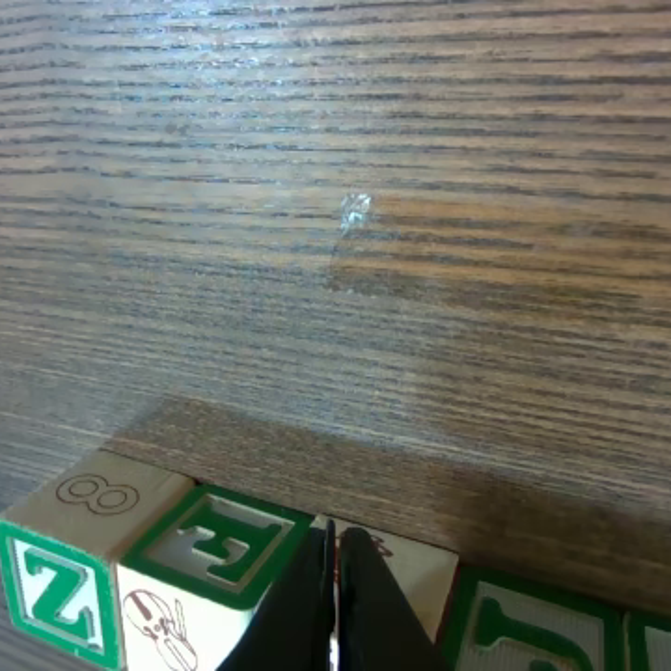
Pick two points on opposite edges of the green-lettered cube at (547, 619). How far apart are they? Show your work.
Real size ≈ 3.1 cm
Edges: (448, 619), (621, 619)
Size in the image = 621 - 448 = 173 px
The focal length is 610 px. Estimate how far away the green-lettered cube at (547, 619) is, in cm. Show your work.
Depth = focal length * real size / size in the image = 610 * 3.1 / 173 = 10.9 cm
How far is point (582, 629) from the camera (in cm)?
10.4
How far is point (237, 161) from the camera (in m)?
0.110
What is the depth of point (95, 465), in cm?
14.2
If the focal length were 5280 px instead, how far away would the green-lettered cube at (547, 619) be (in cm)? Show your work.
Depth = focal length * real size / size in the image = 5280 * 3.1 / 173 = 94.6 cm
